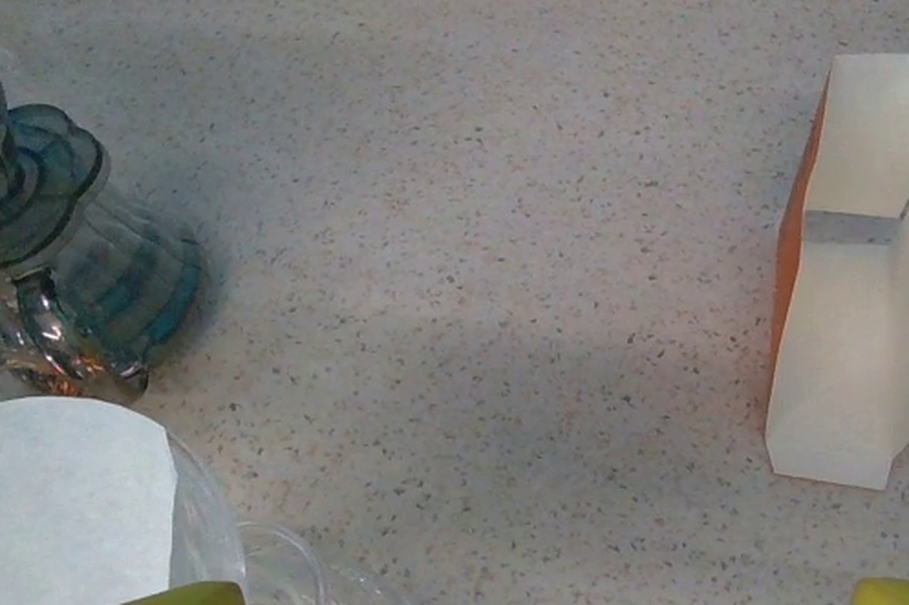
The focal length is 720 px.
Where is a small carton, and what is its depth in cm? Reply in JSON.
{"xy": [871, 273], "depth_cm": 34.6}
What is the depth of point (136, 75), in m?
0.474
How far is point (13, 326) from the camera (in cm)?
29.4
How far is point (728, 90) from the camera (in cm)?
41.6
